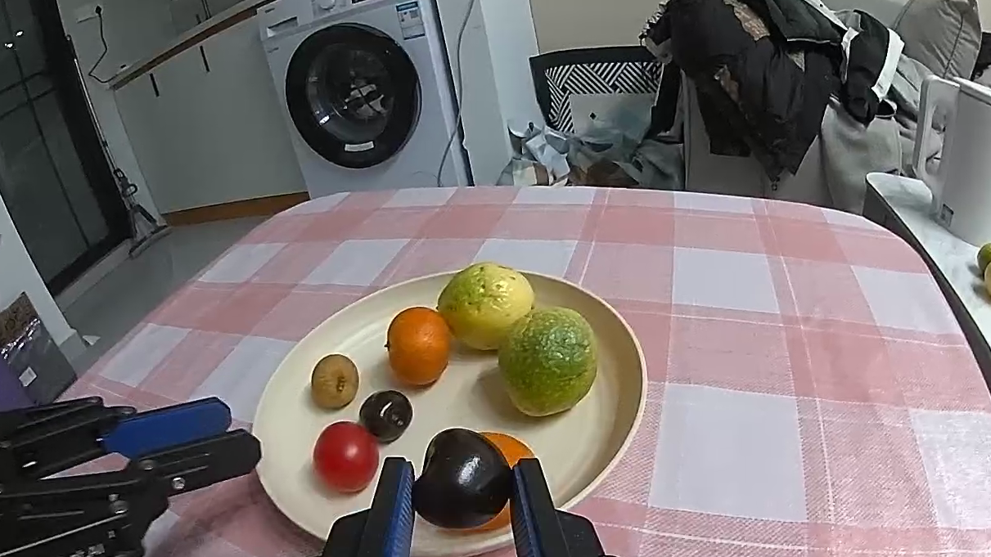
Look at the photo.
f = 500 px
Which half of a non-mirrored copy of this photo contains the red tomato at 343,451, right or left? left
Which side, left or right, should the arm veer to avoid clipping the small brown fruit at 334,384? right
